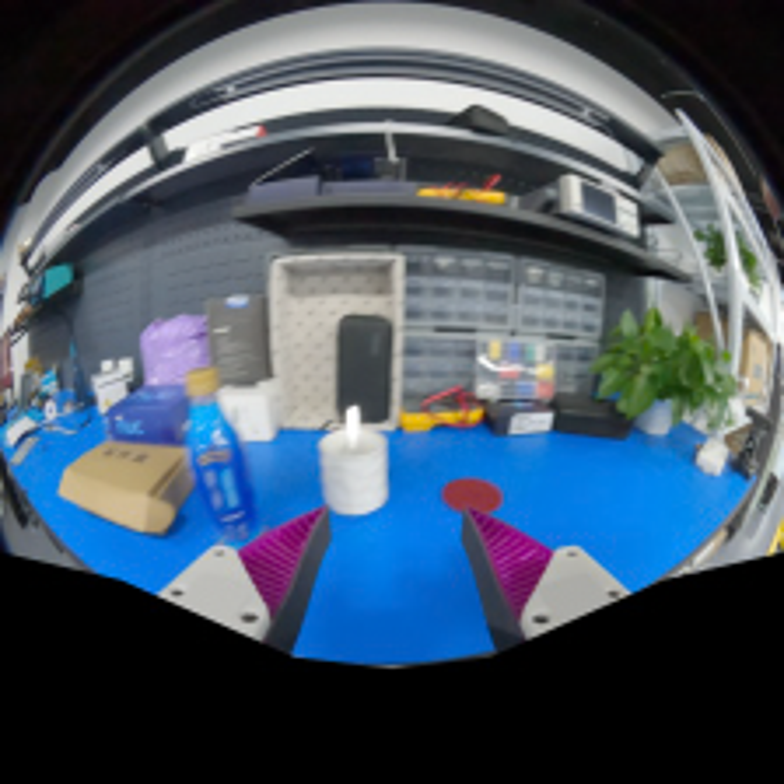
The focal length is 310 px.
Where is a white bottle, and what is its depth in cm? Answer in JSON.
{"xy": [351, 467], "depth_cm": 35.6}
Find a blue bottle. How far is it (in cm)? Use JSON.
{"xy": [218, 463], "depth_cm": 25.3}
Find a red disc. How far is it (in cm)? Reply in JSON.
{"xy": [474, 498], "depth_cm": 41.0}
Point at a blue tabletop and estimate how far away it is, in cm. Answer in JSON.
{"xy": [631, 526], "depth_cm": 29.5}
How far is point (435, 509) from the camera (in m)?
0.39
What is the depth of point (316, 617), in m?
0.22
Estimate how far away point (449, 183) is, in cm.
67.7
